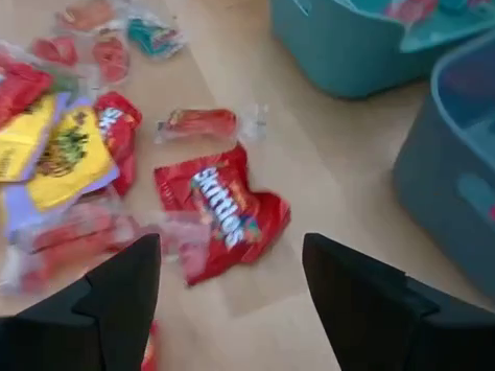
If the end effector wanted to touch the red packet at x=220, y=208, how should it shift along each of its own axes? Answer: 0.1 in right, 1.1 in down and 3.4 in forward
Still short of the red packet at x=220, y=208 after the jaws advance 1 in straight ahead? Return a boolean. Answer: true
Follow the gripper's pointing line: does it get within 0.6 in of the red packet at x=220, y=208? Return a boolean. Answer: false
